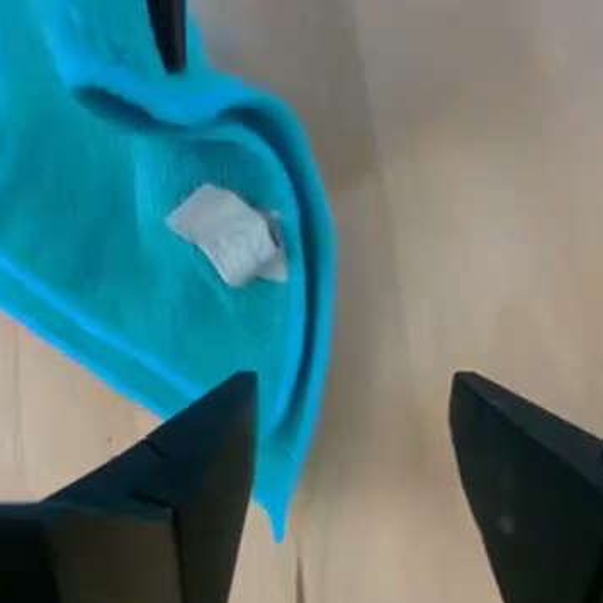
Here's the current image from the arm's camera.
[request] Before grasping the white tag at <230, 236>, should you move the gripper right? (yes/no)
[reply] No.
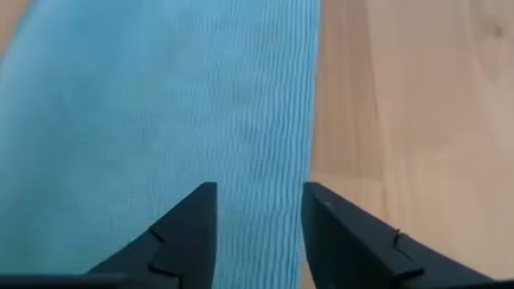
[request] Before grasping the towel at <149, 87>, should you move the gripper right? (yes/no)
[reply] No.
